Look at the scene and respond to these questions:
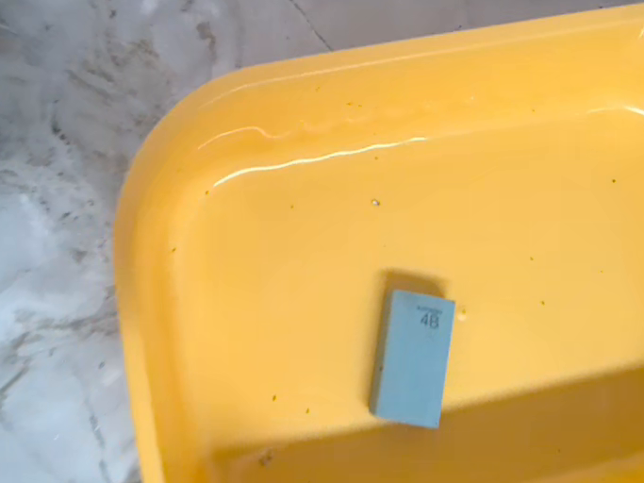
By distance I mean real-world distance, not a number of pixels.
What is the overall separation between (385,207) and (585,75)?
0.275 feet

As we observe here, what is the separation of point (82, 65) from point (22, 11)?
0.096 feet

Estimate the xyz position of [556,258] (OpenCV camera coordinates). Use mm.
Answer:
(89, 7, 259)

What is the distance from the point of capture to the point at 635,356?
0.263 m

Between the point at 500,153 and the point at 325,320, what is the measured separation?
0.301ft

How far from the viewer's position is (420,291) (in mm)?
248

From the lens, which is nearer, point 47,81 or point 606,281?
point 47,81

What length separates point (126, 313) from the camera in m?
0.168

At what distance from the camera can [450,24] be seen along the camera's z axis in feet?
0.858

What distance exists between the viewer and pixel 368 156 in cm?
24.7

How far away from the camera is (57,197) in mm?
227

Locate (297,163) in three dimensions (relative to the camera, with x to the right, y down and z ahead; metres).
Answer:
(-0.011, -0.027, 0.241)

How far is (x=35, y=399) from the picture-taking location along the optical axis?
0.727 feet

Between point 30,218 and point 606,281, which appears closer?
point 30,218

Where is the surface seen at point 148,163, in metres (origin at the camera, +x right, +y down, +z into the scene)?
(-0.049, -0.020, 0.173)

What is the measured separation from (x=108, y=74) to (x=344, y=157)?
0.308 feet

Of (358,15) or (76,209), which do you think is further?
(358,15)

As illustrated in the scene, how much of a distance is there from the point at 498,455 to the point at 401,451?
0.122 feet

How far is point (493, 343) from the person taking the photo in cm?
25.3

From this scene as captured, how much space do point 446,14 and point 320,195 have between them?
8.7 cm

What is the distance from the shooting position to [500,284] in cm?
25.4
